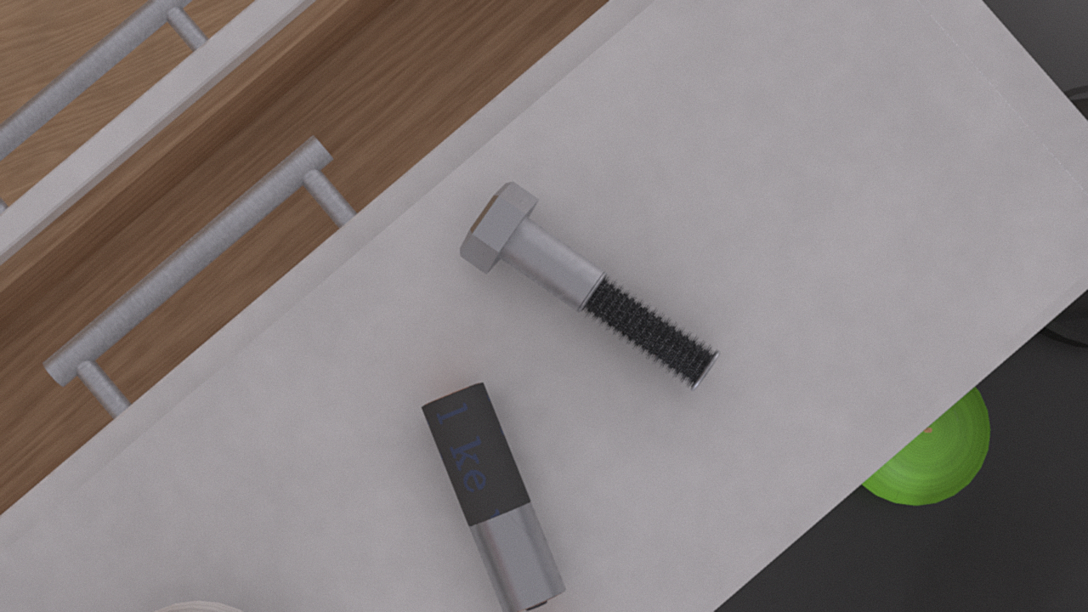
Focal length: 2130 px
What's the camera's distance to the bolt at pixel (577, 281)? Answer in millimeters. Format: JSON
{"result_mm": 659}

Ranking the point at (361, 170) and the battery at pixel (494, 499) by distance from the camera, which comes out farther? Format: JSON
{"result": "point at (361, 170)"}

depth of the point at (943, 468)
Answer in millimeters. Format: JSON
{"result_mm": 1079}

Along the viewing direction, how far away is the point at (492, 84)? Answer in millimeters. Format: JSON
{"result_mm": 864}

